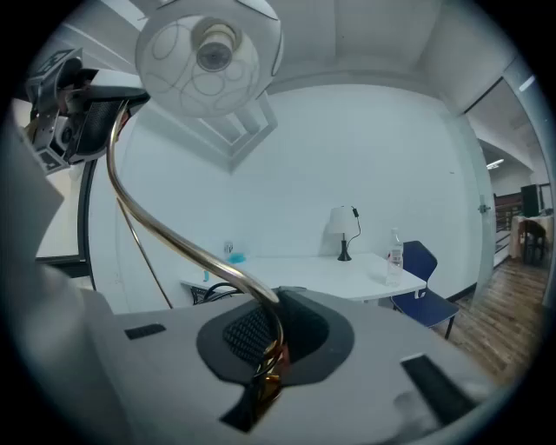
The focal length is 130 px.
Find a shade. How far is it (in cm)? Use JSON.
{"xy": [342, 218], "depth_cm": 78.5}
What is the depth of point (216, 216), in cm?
101.3
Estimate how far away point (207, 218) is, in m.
0.916
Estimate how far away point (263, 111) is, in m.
0.935
